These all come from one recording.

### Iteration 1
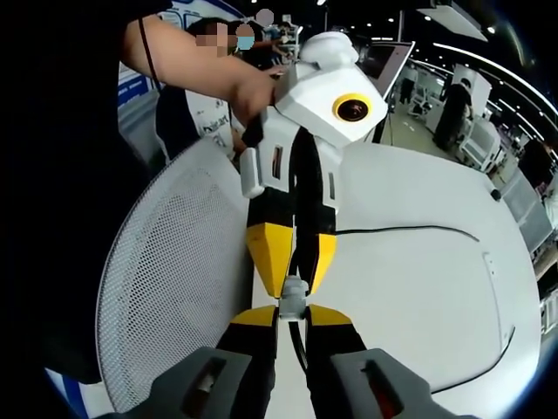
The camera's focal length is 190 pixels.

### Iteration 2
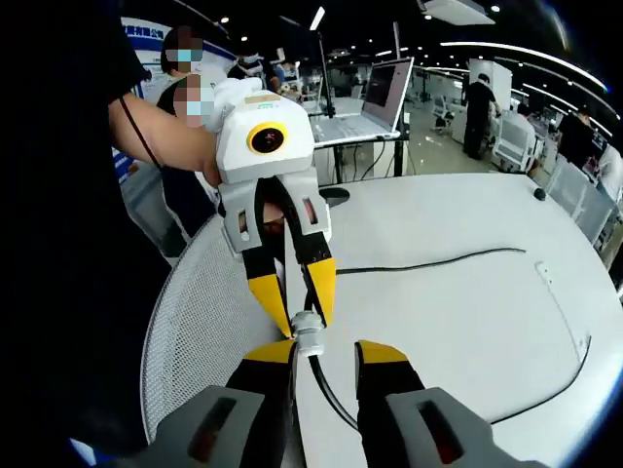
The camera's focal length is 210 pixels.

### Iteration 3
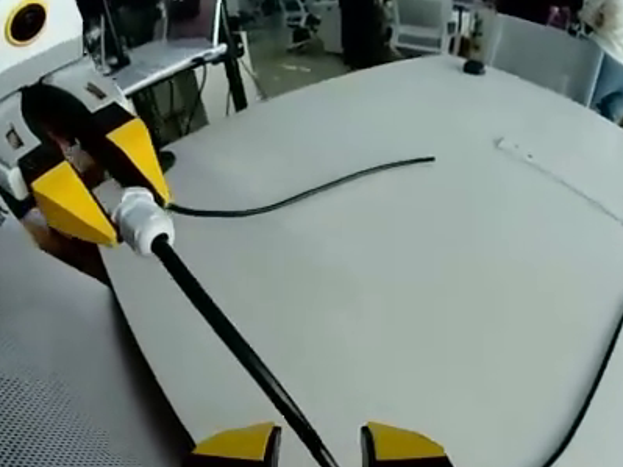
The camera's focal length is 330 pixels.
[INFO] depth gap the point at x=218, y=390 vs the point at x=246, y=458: 16.2 cm
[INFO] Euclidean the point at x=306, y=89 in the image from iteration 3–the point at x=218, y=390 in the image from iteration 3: 67.4 cm
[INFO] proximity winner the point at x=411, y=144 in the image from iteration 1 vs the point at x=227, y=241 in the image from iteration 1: The point at x=227, y=241 in the image from iteration 1
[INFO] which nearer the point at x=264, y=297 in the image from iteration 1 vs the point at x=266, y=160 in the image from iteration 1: The point at x=266, y=160 in the image from iteration 1
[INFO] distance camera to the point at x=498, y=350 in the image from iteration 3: 23.7 cm
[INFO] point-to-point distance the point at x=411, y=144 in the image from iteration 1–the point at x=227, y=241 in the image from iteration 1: 304.9 cm
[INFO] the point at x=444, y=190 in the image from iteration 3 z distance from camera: 40.2 cm
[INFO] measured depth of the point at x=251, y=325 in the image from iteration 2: 28.1 cm
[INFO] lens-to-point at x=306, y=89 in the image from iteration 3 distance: 72.4 cm
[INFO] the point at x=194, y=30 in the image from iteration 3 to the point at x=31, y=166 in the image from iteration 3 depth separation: 46.8 cm
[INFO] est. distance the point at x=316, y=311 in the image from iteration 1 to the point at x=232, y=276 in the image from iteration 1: 20.5 cm
